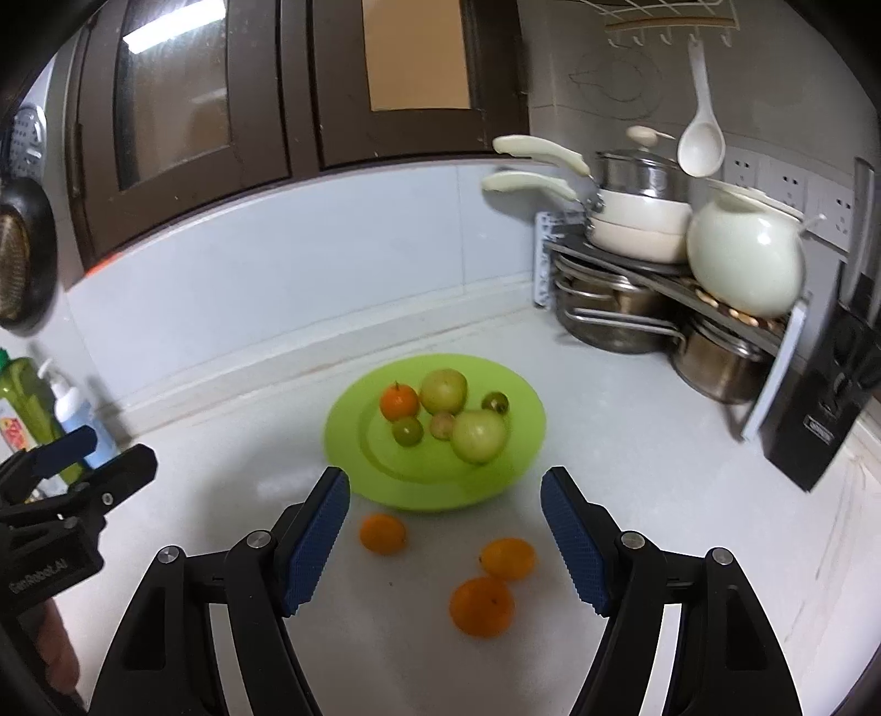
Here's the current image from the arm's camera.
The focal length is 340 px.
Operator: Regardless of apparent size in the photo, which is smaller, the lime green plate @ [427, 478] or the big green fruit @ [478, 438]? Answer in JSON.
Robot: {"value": "big green fruit"}
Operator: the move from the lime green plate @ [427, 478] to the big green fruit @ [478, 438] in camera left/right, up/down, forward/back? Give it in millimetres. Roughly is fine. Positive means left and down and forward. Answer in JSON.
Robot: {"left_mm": -44, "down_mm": -37, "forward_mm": -11}
